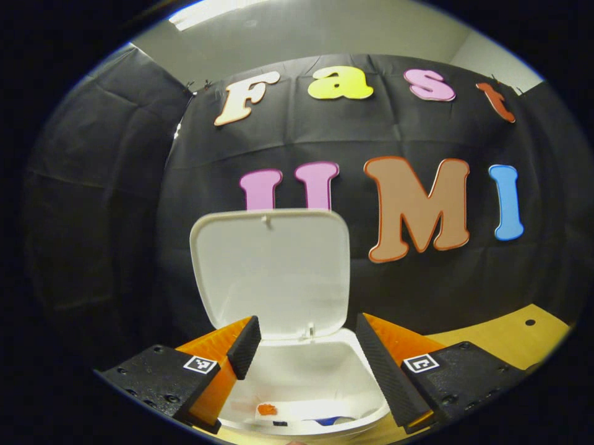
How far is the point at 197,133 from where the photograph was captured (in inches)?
26.90

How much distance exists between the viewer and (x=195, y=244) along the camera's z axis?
20.2 cm

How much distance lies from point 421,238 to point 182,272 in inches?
32.05

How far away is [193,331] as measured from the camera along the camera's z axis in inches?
24.79

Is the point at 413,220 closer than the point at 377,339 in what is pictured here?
No

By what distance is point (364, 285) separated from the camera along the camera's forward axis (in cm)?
48.8

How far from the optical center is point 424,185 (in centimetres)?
42.4

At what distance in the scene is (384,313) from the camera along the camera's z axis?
47.3 centimetres

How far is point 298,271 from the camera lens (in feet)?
0.710

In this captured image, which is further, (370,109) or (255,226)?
(370,109)

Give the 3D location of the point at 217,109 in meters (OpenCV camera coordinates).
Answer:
(-0.361, -0.566, 0.676)

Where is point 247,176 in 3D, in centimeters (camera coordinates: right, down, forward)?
(-15.8, -16.4, 58.6)

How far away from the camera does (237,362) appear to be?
0.269 ft

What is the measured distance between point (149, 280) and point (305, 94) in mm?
987

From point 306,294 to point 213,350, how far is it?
0.152 meters

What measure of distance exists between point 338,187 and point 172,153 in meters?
0.743

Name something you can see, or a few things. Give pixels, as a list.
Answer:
- blue pop can [328, 421]
- open garbage bin [310, 377]
- small orange scrap [267, 408]

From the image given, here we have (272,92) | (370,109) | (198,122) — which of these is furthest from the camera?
(198,122)
